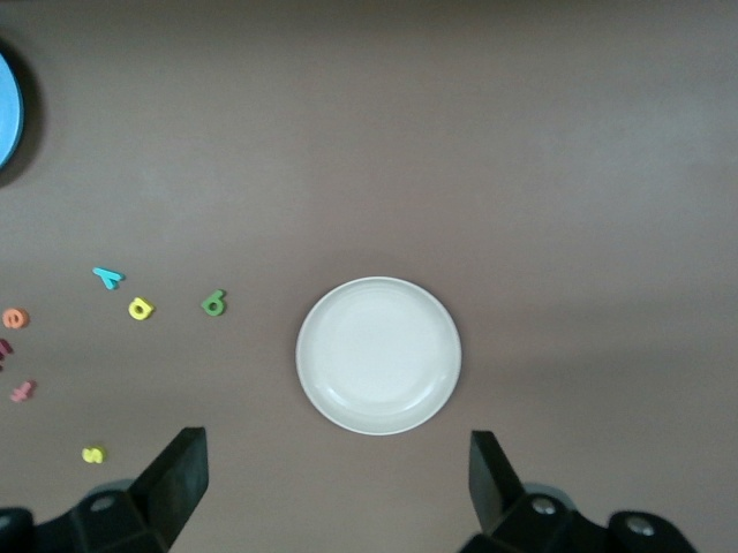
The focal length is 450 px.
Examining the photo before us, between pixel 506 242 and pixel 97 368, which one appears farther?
pixel 97 368

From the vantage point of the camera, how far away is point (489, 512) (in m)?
0.124

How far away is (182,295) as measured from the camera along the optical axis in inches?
22.29

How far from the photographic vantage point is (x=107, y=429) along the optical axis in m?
0.589

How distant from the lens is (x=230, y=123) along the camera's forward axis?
21.32 inches

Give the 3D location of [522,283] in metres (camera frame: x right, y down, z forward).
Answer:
(0.186, 0.007, 0.550)

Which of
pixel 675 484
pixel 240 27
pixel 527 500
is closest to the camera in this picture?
pixel 527 500

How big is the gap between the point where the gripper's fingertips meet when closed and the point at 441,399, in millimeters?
404

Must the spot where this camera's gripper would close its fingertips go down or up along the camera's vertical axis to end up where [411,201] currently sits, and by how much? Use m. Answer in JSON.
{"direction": "up", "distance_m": 0.154}

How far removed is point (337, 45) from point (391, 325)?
1.128ft

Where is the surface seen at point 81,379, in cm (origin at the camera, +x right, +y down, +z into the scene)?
(-38.3, 13.4, 58.3)

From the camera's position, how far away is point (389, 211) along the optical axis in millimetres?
546

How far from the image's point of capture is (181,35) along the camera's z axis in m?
0.533

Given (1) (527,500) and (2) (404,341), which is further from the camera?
(2) (404,341)

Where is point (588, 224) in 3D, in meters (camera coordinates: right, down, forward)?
(0.263, -0.066, 0.540)

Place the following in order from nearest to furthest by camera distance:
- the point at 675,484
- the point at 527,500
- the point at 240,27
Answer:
1. the point at 527,500
2. the point at 240,27
3. the point at 675,484

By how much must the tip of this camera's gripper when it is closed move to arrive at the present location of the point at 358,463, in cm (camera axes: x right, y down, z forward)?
(-0.7, 18.3, 41.8)

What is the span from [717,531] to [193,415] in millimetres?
696

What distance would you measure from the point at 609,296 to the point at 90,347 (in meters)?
0.665

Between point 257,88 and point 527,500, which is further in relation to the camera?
point 257,88

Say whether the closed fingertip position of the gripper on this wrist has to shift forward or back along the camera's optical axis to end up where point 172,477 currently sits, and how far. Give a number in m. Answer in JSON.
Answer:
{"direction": "back", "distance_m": 0.041}

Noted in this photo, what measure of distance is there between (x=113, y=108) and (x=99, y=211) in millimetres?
128

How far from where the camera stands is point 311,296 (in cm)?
56.0

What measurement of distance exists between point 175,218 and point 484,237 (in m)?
0.384

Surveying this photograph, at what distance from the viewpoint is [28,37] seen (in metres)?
0.539

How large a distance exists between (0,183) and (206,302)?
0.989 ft

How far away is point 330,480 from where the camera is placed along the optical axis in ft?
1.921
